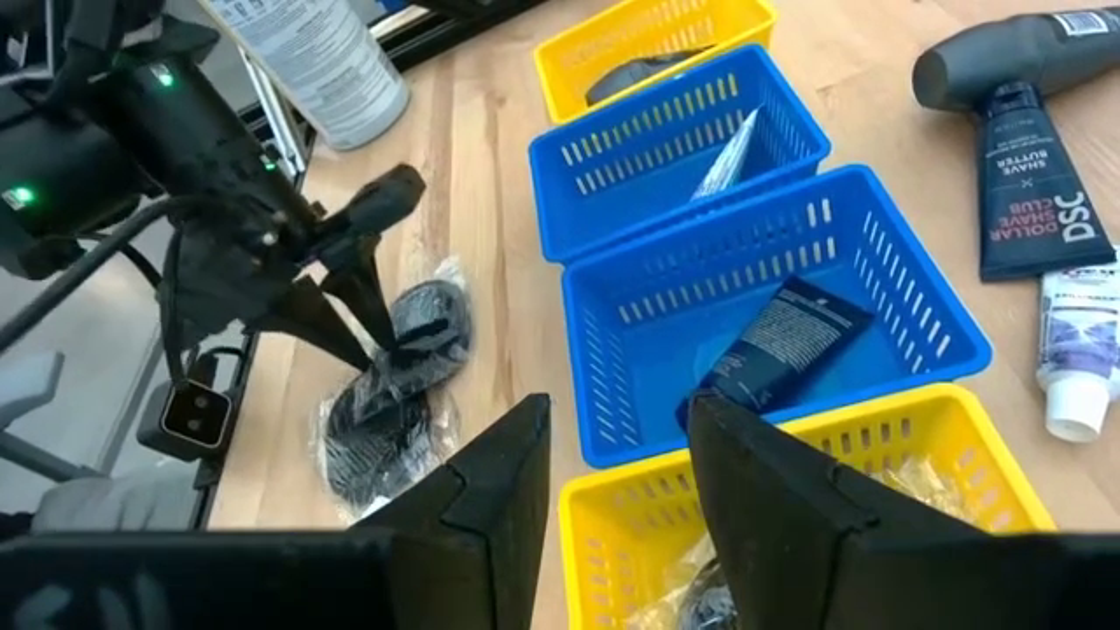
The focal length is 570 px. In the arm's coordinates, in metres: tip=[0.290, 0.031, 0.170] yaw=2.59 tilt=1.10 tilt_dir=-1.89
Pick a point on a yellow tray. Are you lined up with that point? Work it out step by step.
Yellow tray: pixel (632, 518)
Spot straight below the gripper: (760, 604)
Offset right in the image ≈ -0.041 m
Offset up in the image ≈ 0.031 m
Image right, in the arm's axes = (cos(yaw), sin(yaw)) = (cos(2.59), sin(2.59)) = (-0.852, 0.524)
Image up, in the arm's axes = (-sin(yaw), cos(yaw)) = (-0.524, -0.852)
Move = offset right × image right + offset up × image up = -0.041 × (-0.852, 0.524) + 0.031 × (-0.524, -0.852) = (0.019, -0.048) m
New position = tip + move = (0.290, 0.031) + (0.019, -0.048) = (0.309, -0.017) m
Length of the move = √(0.019² + (-0.048)²) = 0.052 m
Lined up (within 0.02 m)? 0.052 ≥ 0.02, so no
